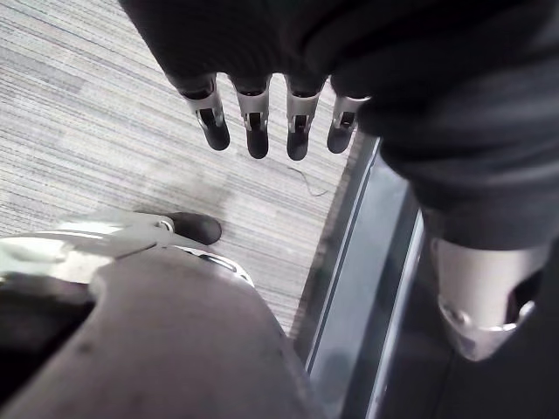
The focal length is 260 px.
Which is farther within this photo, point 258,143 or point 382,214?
point 382,214

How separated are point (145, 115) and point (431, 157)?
586 millimetres

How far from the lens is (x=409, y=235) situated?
1.744 feet

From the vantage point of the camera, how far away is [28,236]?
165 mm

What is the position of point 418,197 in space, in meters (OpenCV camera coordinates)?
(0.036, -0.005, 0.074)

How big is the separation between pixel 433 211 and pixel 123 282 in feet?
0.40

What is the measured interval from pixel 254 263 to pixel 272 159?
9.12 inches

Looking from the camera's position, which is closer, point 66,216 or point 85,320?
point 85,320

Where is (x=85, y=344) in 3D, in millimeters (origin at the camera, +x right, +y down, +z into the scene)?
(-58, 37, 76)

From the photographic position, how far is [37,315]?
9.0 centimetres

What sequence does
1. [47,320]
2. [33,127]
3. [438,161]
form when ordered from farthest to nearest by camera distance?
[33,127] > [47,320] > [438,161]

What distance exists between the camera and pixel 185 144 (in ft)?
1.77

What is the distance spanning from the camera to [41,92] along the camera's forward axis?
0.48m

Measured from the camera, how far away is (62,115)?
485 mm

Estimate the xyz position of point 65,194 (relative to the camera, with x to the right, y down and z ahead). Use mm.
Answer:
(-408, -41, 486)

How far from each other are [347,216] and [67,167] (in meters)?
0.53

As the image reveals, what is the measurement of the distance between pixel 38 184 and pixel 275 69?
58.9 centimetres

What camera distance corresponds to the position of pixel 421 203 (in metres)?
0.07

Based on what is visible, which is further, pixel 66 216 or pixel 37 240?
pixel 66 216

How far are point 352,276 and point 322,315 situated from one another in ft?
0.30

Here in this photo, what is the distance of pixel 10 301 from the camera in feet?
0.31

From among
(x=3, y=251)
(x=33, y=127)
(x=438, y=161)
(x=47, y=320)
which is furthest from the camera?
(x=33, y=127)

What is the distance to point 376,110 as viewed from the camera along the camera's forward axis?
67mm
